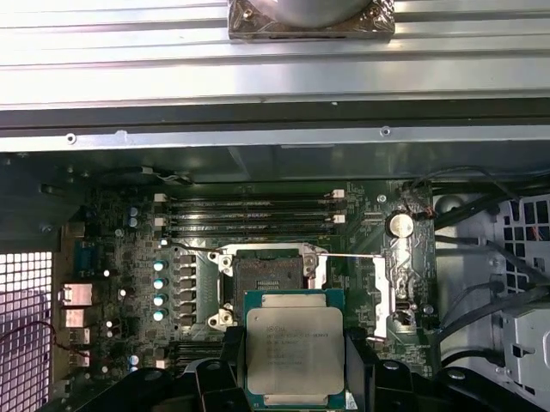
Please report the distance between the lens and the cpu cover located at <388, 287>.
Approximately 238 mm
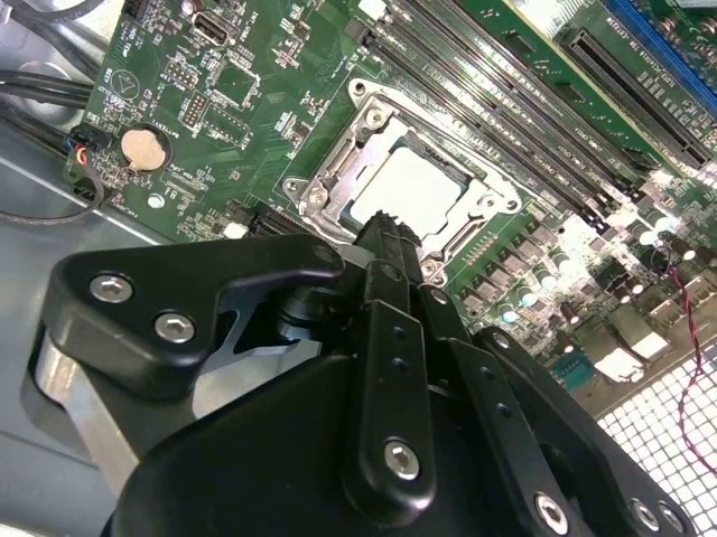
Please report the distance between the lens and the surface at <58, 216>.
Approximately 204 mm
